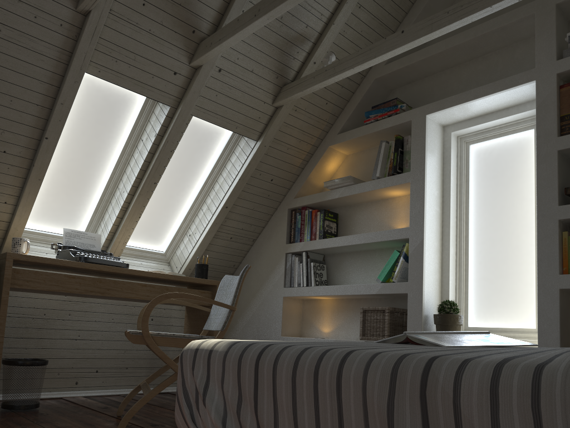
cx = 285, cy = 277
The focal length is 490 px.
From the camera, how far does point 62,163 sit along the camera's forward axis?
2.96m

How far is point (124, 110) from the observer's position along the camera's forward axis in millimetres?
2908

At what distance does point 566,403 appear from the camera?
1.62 ft

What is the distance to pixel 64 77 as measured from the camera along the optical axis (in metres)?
2.38

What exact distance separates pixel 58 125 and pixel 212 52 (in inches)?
34.3

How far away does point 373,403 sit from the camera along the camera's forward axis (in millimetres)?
650

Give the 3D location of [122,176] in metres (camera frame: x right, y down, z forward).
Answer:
(-1.03, -0.64, 3.11)

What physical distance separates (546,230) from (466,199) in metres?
0.70

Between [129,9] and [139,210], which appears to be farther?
[139,210]

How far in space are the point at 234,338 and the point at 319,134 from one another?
169 centimetres

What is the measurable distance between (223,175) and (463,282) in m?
1.74

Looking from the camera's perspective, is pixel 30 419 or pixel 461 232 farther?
pixel 461 232

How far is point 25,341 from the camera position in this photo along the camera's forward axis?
298 cm

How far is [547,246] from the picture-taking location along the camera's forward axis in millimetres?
2284

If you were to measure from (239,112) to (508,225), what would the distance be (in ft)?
5.62

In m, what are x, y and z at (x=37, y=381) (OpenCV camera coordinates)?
(-1.32, 0.55, 2.61)

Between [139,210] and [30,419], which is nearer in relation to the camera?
[30,419]

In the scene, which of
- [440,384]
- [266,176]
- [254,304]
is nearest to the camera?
[440,384]

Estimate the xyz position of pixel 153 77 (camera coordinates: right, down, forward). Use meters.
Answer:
(-0.70, -1.06, 2.59)

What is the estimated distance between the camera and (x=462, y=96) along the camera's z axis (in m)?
2.69

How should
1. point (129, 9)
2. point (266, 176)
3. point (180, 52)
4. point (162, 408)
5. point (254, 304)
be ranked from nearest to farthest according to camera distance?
point (129, 9)
point (180, 52)
point (162, 408)
point (266, 176)
point (254, 304)

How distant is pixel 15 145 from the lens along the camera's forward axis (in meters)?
2.51

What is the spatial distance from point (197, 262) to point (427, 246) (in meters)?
1.53
